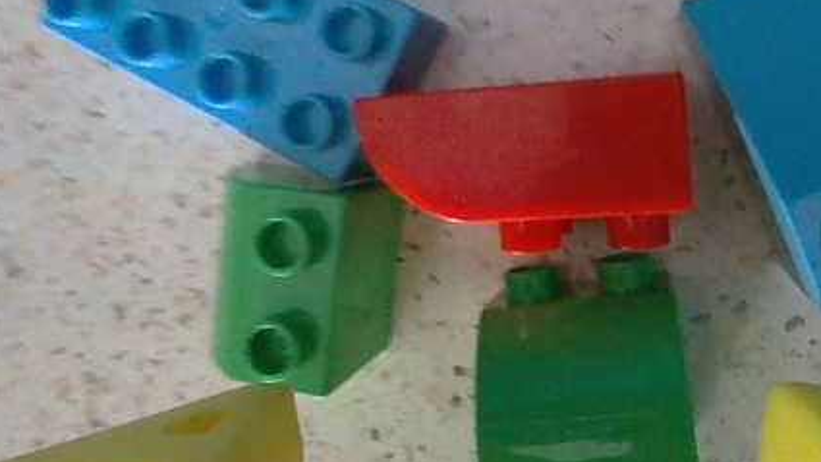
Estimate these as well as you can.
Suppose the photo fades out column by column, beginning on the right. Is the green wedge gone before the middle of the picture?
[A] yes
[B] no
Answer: A
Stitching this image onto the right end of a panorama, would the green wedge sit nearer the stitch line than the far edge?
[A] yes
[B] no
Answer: B
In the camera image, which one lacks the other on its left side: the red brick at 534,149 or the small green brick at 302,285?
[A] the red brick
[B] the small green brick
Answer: B
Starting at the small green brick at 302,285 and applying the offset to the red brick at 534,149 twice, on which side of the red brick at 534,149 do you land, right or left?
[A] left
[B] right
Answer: B
